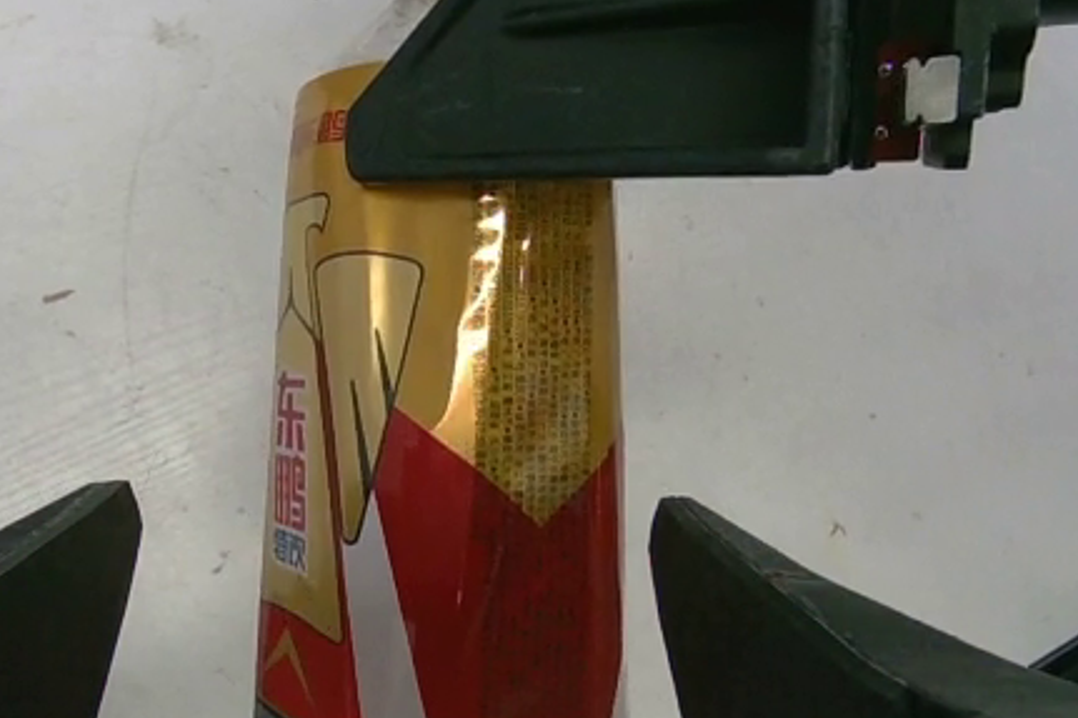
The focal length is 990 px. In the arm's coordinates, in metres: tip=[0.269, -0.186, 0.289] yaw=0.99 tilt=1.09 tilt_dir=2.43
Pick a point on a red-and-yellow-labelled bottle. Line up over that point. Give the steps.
Red-and-yellow-labelled bottle: at (441, 516)
Where the gripper would land: (372, 520)
Gap right in the picture: about 0.010 m
Gap up in the picture: about 0.001 m
Picture right, in the arm's axes = (cos(yaw), sin(yaw)) = (cos(0.99), sin(0.99)) = (0.549, 0.836)
Picture up, in the arm's axes = (-sin(yaw), cos(yaw)) = (-0.836, 0.549)
Move = gap right * picture right + gap up * picture up = 0.010 * (0.549, 0.836) + 0.001 * (-0.836, 0.549) = (0.005, 0.009) m
Target = tip + move = (0.269, -0.186) + (0.005, 0.009) = (0.274, -0.177) m
Length of the move = sqrt(0.005^2 + 0.009^2) = 0.010 m
Lined up already (within 0.02 m)? 0.010 < 0.02, so yes
